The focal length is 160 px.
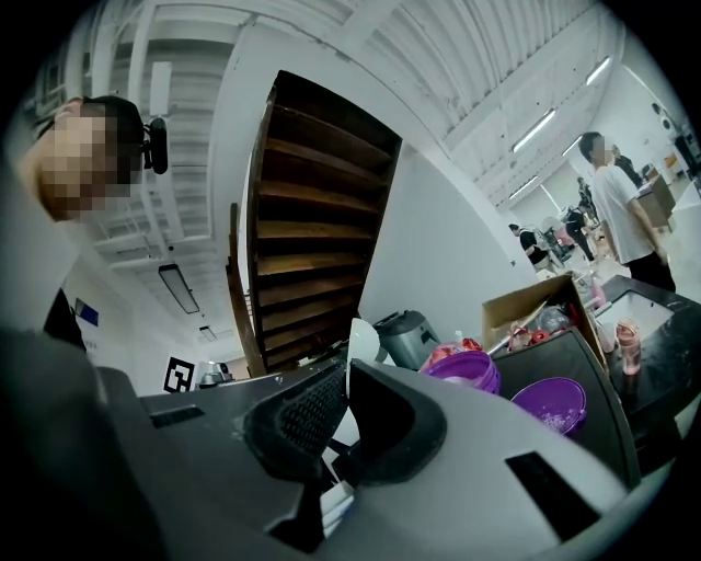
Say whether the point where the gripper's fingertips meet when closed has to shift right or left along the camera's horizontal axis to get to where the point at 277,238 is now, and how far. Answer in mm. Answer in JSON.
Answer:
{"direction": "left", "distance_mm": 490}

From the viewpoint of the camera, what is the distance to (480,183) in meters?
2.65

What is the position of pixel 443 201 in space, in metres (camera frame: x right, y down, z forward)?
(0.843, -0.697, 1.268)

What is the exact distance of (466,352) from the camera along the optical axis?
0.993 ft

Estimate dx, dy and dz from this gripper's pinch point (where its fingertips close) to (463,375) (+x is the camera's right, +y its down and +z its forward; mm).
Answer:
(269, 164, 191)

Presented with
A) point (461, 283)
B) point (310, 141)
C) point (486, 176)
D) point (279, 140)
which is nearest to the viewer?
point (279, 140)

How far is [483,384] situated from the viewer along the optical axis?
18.6 centimetres

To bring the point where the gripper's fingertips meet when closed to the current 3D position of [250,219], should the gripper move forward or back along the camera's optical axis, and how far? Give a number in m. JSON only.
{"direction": "forward", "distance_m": 0.821}

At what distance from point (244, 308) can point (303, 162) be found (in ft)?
4.85

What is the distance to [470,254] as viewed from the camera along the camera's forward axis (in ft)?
3.86

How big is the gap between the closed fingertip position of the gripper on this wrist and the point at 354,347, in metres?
0.02

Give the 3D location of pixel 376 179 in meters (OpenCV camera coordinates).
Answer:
(0.272, -0.970, 1.440)

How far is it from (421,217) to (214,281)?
287.8 centimetres

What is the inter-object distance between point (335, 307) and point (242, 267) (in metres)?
1.12

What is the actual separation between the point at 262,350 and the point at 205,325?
297.1 cm

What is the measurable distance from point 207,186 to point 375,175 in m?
1.43

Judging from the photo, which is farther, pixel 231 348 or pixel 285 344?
pixel 231 348

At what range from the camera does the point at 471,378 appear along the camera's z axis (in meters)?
0.28

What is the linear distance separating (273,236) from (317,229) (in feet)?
1.25

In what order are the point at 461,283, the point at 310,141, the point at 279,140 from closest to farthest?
1. the point at 279,140
2. the point at 310,141
3. the point at 461,283

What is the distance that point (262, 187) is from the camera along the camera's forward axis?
2.957 feet

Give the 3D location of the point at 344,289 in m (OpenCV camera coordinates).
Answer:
(-0.042, 0.119, 1.886)

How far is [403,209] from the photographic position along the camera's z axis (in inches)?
60.12

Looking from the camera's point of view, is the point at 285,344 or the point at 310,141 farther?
the point at 285,344

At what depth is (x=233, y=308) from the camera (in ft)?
4.97

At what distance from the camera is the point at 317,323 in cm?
191.7
